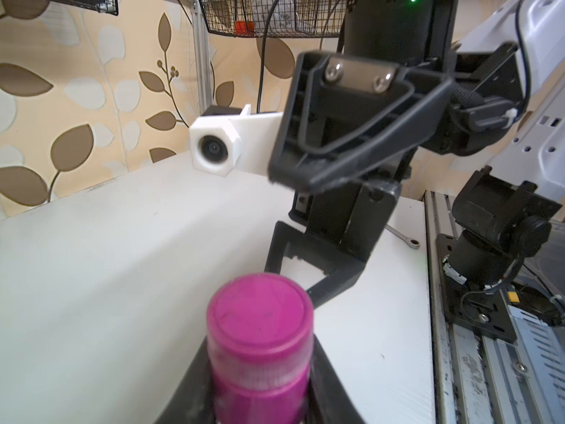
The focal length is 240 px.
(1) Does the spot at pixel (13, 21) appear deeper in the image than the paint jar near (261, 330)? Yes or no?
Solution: Yes
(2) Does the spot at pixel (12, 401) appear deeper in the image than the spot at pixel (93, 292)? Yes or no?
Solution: No
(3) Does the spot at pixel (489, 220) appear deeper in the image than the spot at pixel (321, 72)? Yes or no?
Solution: Yes
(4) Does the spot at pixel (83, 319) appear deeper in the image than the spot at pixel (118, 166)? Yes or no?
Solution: No
